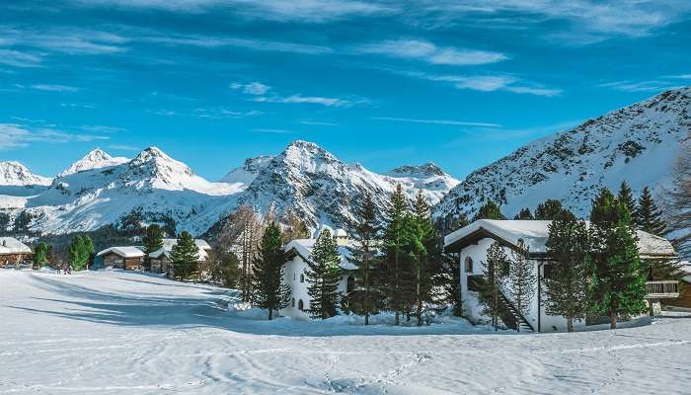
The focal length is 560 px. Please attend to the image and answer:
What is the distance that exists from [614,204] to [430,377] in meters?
22.6

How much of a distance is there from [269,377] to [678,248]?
1258 inches

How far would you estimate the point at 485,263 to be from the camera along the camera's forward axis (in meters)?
36.8

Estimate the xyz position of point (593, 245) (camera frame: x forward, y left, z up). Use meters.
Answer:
(30.80, -13.62, -2.63)

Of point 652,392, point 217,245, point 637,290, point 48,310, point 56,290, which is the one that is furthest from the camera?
point 217,245

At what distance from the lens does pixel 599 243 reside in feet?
101

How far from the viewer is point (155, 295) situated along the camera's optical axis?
2520 inches

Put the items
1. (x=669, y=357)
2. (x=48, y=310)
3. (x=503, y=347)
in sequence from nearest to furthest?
1. (x=669, y=357)
2. (x=503, y=347)
3. (x=48, y=310)

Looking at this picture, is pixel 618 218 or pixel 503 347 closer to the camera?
pixel 503 347

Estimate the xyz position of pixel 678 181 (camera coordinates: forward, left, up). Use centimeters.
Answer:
(3266, -1938, 95)

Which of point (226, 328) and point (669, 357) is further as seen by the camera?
point (226, 328)

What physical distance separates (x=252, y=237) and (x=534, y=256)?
32.5 m

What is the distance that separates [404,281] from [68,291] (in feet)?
138

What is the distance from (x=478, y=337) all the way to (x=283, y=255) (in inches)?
916

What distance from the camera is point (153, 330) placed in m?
34.1

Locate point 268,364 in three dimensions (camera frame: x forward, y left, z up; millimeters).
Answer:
(19625, 2674, -5849)

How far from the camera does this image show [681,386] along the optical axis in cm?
1429

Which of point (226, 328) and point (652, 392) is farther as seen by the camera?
point (226, 328)

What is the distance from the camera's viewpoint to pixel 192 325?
124ft

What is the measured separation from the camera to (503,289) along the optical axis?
3494 centimetres

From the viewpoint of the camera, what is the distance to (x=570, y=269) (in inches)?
1160

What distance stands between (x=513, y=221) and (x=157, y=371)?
85.3 feet

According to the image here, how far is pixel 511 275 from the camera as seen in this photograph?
33906 mm
